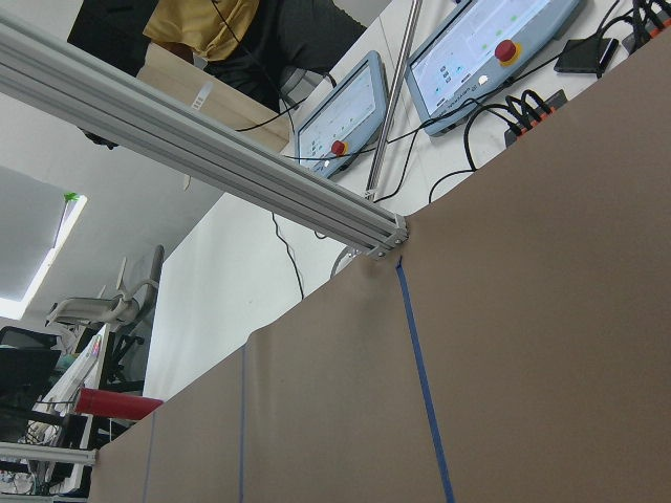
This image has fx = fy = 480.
* **the spot at pixel [360, 183] behind the spot at pixel [558, 122] (depth):** 44 cm
* **the spot at pixel [191, 47] behind the spot at pixel [141, 445] (depth):** 41 cm
* **the spot at pixel [268, 454] behind the spot at pixel [512, 485] (depth):** 30 cm
* **viewer distance to the spot at pixel [634, 376]:** 39 cm
